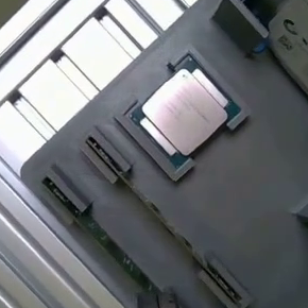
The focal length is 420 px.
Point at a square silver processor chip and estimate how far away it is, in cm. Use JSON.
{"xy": [187, 115], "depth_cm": 25.6}
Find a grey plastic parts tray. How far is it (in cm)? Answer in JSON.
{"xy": [284, 173], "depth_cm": 27.0}
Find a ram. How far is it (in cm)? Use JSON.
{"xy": [118, 252], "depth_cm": 26.5}
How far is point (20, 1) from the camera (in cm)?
107.8
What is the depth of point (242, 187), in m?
0.271
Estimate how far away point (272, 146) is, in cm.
26.9
